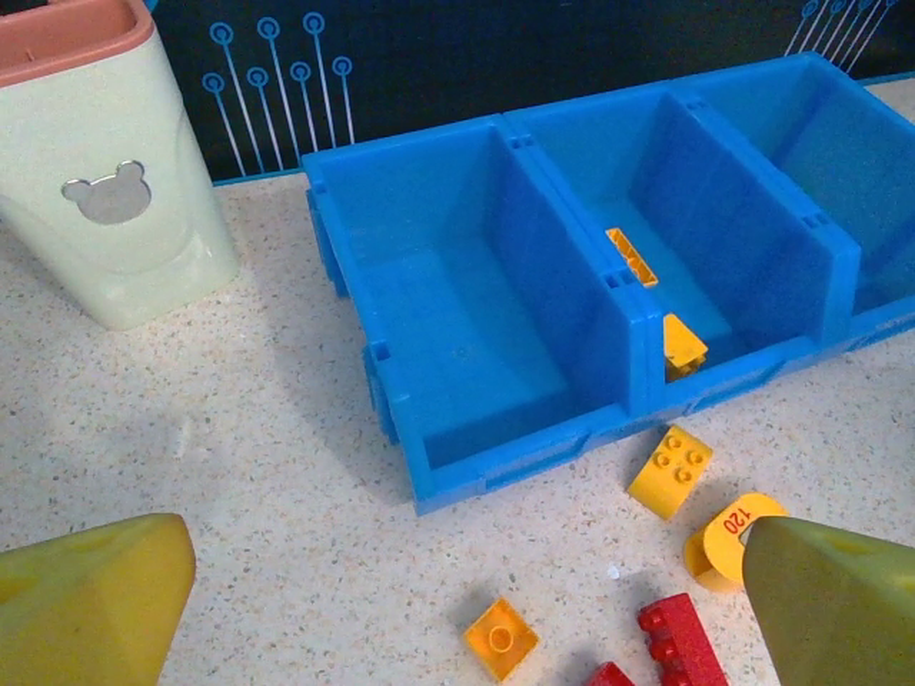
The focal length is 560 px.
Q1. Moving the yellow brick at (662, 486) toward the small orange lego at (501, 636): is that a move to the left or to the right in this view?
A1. left

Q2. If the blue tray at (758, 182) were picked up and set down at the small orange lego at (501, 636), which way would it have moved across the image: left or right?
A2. left

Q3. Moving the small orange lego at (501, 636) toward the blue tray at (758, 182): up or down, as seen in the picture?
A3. up

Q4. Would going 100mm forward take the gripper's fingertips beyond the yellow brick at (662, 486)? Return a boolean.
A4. False

